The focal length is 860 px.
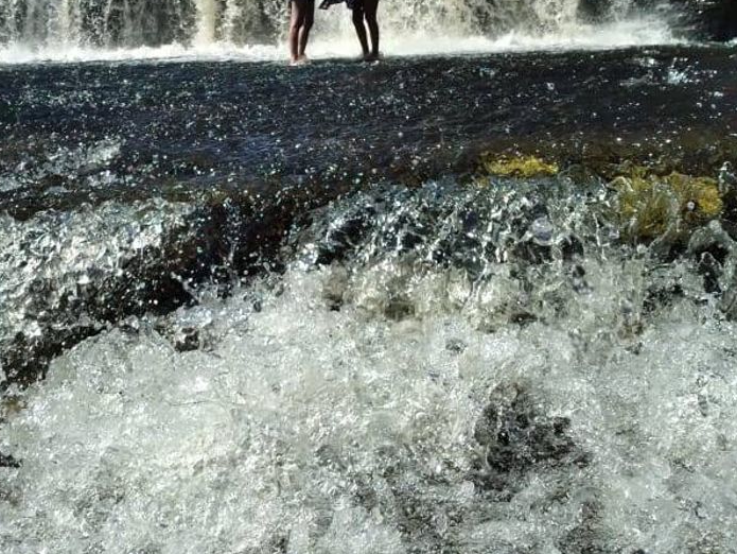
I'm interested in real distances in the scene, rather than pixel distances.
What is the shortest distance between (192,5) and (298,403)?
11936 mm

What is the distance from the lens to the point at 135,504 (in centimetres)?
253

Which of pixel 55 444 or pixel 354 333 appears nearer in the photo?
pixel 55 444

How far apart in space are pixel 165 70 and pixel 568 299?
6.22m

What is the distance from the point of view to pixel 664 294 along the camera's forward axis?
346 centimetres

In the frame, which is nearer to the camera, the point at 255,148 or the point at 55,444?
the point at 55,444

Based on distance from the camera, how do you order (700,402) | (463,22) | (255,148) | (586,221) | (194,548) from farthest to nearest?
(463,22), (255,148), (586,221), (700,402), (194,548)

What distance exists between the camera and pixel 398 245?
3520 millimetres

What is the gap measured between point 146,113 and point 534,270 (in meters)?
3.10

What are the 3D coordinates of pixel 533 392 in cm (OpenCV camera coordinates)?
(55, 38, 305)

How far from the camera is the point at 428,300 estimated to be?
11.2 ft

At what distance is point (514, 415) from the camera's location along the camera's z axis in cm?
297

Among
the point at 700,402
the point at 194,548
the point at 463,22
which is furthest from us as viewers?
the point at 463,22

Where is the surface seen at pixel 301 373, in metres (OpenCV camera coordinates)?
(-0.24, 0.33, 3.01)

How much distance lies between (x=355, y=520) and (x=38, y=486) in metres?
0.96

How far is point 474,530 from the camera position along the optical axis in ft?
8.26

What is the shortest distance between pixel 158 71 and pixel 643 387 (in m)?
6.60

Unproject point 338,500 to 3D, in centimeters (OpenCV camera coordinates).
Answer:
(-9, 65, 259)

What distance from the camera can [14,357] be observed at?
3092 mm

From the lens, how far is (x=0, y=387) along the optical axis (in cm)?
298

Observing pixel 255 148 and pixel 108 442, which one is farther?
pixel 255 148

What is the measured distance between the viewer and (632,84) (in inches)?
231

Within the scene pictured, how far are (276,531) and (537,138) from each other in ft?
8.31
